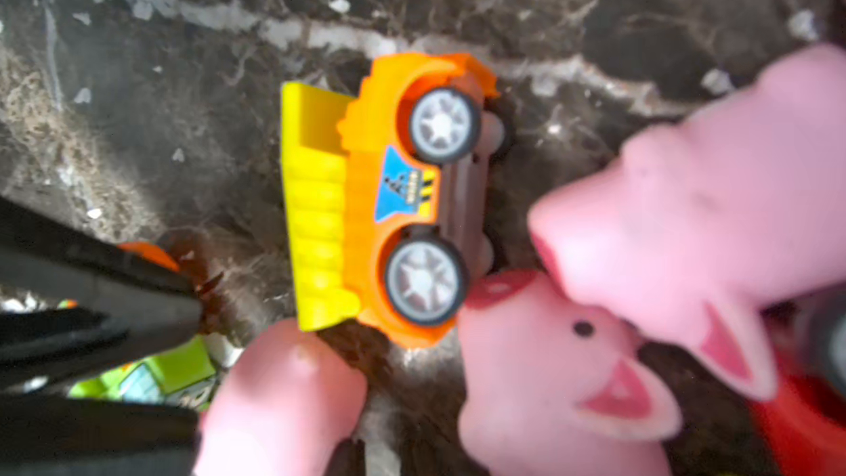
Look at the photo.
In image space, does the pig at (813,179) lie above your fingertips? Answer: Yes.
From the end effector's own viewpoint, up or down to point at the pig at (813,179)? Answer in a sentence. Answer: I'd say up.
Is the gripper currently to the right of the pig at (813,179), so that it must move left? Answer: No
